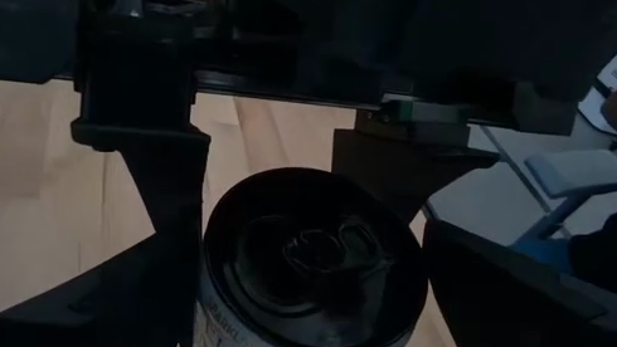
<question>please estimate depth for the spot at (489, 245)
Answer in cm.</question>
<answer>I'd say 9.2 cm.</answer>
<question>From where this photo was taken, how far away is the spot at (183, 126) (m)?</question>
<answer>That's 0.097 m.</answer>
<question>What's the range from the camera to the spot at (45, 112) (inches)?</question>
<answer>That's 13.7 in.</answer>
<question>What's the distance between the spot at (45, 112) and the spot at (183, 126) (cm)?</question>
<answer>roughly 32.7 cm</answer>
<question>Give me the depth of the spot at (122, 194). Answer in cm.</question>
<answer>Roughly 32.7 cm from the viewpoint.</answer>
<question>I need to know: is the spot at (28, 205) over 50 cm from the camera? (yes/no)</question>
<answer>No.</answer>
